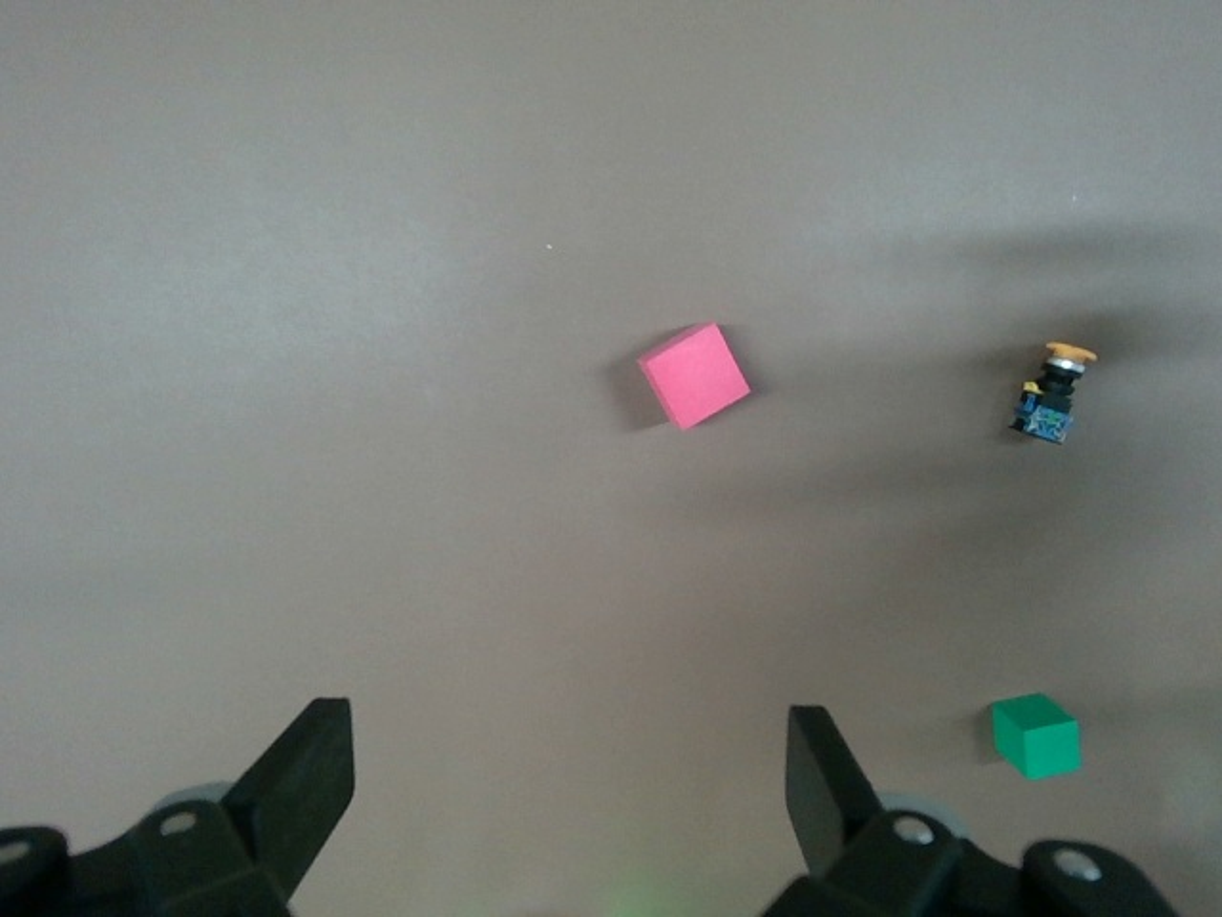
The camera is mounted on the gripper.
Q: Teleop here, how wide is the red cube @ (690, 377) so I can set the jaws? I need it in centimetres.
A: 6.5 cm
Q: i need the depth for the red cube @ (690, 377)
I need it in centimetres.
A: 54.9 cm
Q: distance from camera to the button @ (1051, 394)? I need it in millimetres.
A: 607 mm
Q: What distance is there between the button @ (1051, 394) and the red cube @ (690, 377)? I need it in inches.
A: 12.2 in
